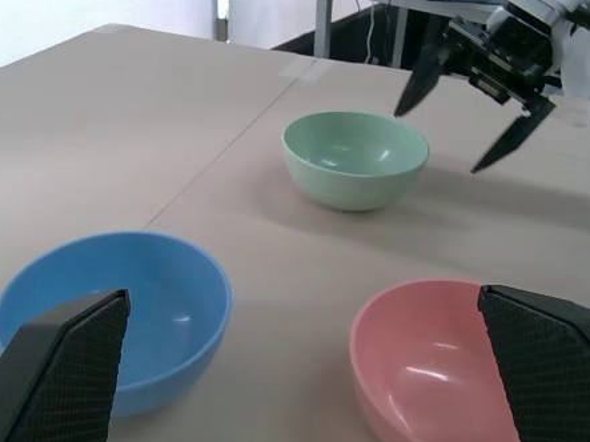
**Question:** Estimate the depth separation of point 197,211 relative to point 554,396. A rough figure will do.
**Answer:** About 388 mm.

**Question:** Point 561,390 — depth? A rough figure will do.
**Answer:** About 79 mm.

**Question:** Can you tell me whether point 537,324 or point 316,381 is closer to the camera?
**Answer:** Point 537,324.

